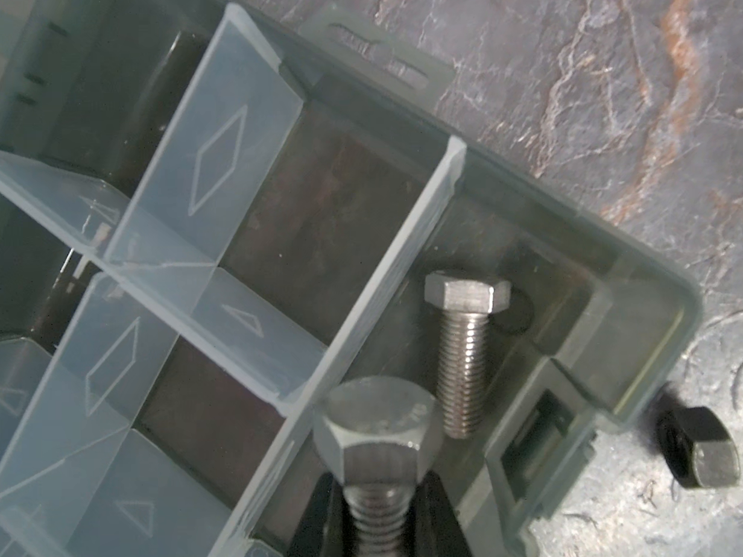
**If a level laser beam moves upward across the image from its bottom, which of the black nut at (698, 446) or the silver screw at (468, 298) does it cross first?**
the black nut

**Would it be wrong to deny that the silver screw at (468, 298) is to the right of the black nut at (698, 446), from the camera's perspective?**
no

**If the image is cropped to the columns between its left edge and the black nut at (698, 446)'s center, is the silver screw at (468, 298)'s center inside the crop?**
yes

